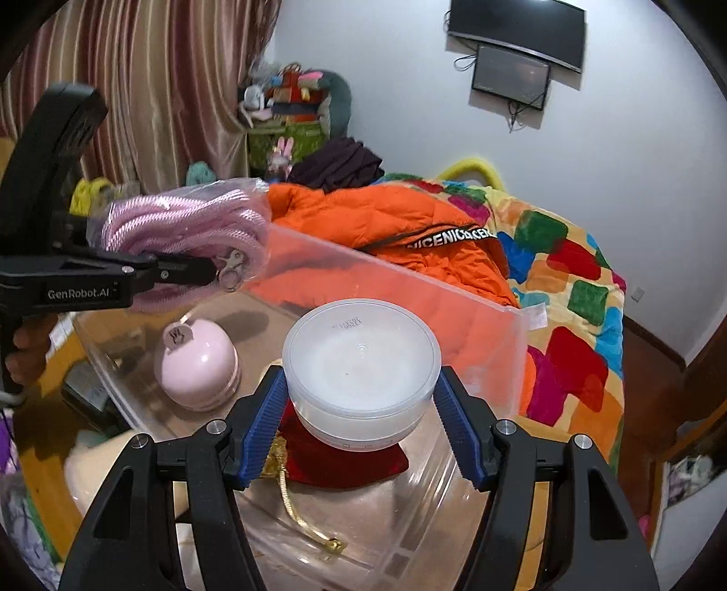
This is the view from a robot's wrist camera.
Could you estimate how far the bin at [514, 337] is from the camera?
140 mm from the camera.
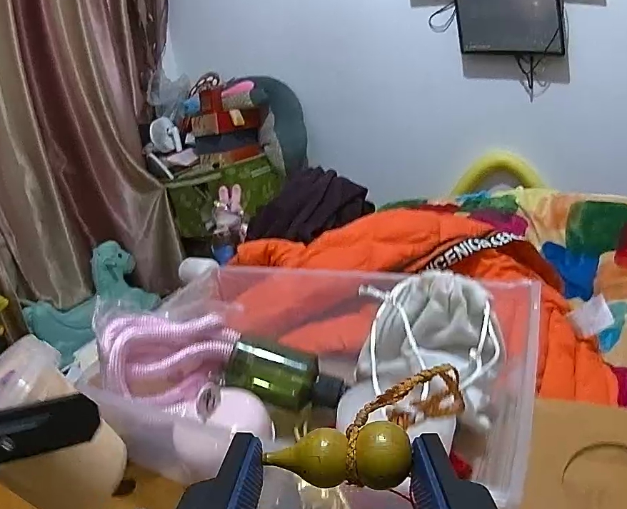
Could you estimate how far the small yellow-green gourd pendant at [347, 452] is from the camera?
105 mm from the camera.
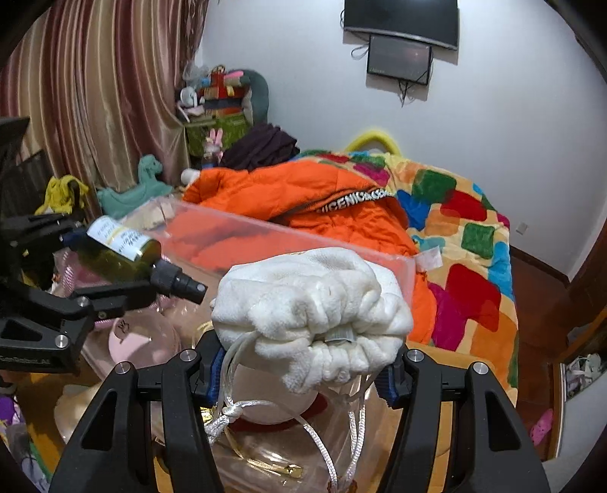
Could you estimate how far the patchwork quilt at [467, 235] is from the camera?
500 mm from the camera.
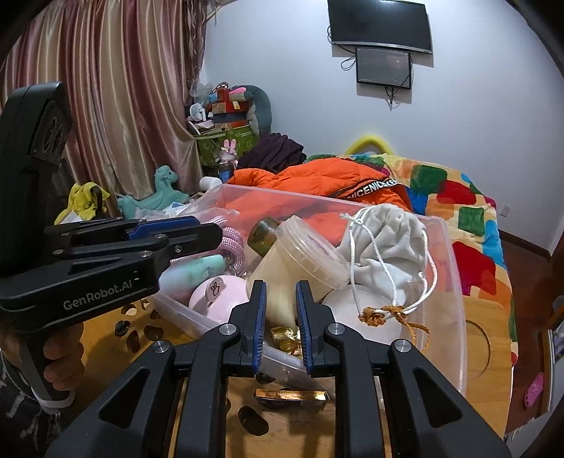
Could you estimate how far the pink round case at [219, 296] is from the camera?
161 mm from the camera.
